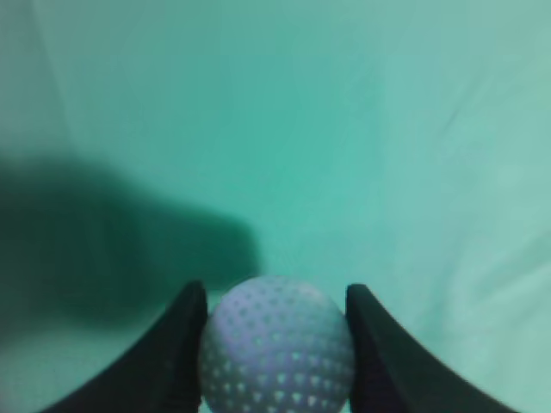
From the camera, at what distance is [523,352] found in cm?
18.1

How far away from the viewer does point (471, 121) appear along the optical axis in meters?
0.174

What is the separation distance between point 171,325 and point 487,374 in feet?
0.502

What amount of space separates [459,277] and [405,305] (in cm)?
2.5

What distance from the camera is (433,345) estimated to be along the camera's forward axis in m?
0.177

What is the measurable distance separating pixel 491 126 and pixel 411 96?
3.5 cm

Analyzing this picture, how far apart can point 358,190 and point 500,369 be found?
0.328 ft

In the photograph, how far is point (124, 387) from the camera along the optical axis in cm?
6.8

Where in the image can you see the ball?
(277, 345)

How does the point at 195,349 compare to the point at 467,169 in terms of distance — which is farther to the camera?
the point at 467,169

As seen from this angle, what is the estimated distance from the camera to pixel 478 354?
180 mm

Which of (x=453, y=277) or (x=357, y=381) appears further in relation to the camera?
(x=453, y=277)

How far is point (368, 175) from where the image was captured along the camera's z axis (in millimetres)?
166

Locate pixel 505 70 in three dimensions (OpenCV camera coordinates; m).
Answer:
(0.092, -0.049, 0.173)

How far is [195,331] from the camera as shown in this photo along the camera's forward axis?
0.094 meters

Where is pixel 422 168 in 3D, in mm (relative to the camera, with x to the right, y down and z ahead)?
(58, -9, 171)

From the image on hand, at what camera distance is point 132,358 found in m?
0.077
